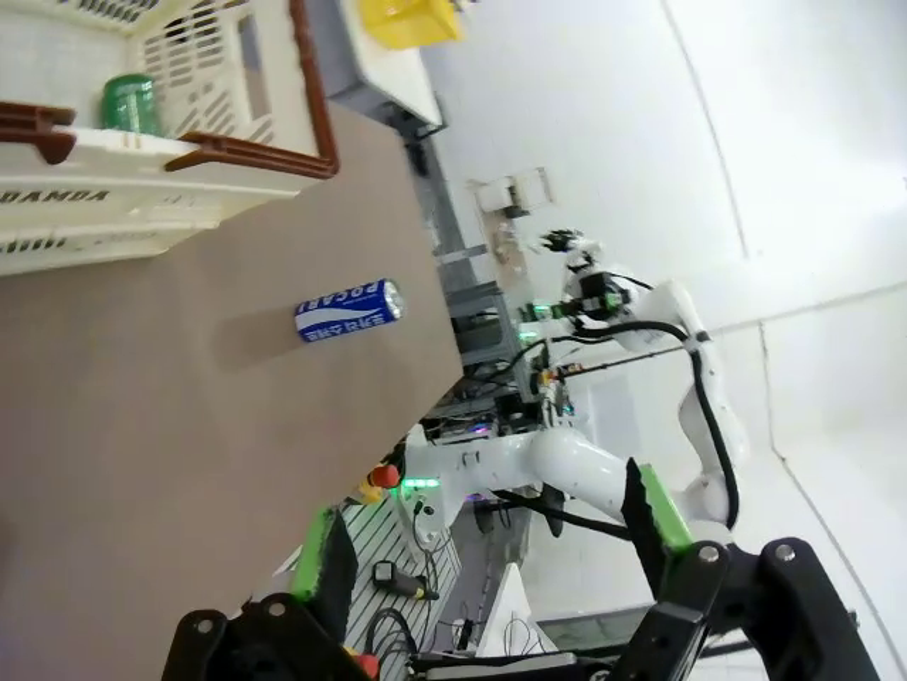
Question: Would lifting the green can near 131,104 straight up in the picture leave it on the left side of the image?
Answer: yes

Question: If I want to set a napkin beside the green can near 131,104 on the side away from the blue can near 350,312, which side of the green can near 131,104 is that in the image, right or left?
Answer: left

